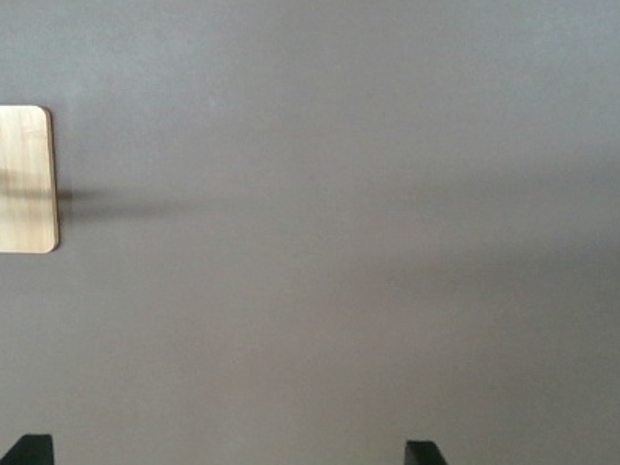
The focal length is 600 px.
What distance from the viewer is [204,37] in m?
0.610

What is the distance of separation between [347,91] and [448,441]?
0.422 m

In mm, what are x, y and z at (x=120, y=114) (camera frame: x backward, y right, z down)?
(-621, -201, -125)

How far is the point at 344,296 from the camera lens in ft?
2.198

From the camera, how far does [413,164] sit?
644 mm

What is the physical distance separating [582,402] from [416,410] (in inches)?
7.55

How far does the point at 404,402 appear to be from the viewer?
0.698 meters

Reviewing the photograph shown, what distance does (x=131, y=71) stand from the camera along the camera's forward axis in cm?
61.3

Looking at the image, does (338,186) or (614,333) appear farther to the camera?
(614,333)

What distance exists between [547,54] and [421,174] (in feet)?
0.567

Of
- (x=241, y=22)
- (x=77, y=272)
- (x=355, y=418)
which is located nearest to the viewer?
(x=241, y=22)

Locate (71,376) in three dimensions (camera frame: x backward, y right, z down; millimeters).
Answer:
(-677, -281, 170)

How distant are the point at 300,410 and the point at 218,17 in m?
0.445

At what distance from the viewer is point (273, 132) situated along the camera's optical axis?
632 mm

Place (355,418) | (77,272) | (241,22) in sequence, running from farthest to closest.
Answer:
(355,418) → (77,272) → (241,22)

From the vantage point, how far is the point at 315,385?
690mm

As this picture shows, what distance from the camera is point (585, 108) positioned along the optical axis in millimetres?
641

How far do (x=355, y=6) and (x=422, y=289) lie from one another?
308 mm

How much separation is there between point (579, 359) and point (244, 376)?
1.259 feet

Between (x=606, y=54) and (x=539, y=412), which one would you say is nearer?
(x=606, y=54)

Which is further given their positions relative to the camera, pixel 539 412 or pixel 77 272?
pixel 539 412

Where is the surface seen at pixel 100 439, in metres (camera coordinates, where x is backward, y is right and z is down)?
(-0.694, -0.253, 0.251)

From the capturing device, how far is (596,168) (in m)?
0.654
